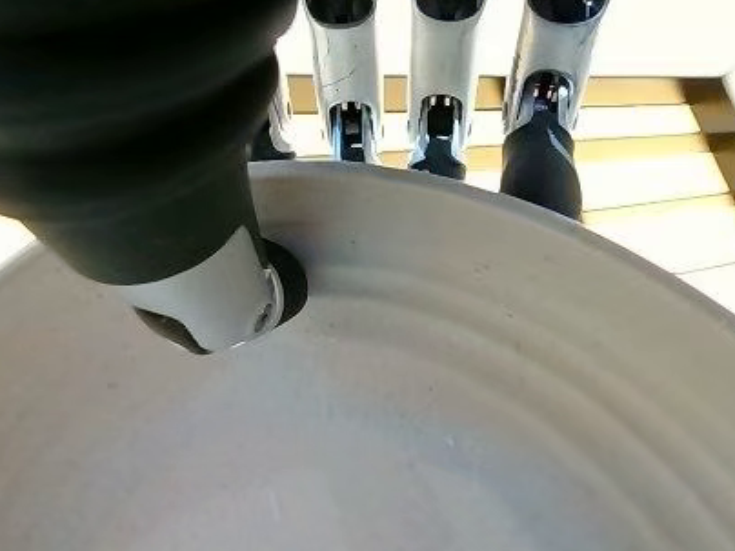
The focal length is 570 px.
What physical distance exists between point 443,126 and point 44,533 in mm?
148

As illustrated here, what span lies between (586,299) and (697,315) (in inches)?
0.70

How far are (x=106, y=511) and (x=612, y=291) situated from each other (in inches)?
5.04

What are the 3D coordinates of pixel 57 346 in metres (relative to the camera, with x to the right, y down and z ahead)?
(-0.072, 0.016, 0.134)

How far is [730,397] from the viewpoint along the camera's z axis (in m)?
0.10

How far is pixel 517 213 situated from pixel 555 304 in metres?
0.02

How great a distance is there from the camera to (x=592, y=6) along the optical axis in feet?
0.41

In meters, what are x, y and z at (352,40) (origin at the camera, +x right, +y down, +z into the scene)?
(-0.004, -0.061, 0.147)

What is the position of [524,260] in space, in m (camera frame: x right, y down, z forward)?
(0.030, -0.003, 0.107)

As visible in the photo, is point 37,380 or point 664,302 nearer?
point 664,302

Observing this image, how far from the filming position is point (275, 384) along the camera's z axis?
0.14m

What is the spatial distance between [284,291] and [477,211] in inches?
1.59

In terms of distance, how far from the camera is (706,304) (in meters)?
0.10

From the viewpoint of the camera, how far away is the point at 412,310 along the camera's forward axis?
12.6 cm

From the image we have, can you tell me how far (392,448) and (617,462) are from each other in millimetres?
49

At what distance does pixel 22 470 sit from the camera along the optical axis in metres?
0.14

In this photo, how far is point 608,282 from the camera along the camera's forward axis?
101mm

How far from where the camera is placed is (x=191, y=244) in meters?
0.07

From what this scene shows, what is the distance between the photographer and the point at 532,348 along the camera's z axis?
119mm
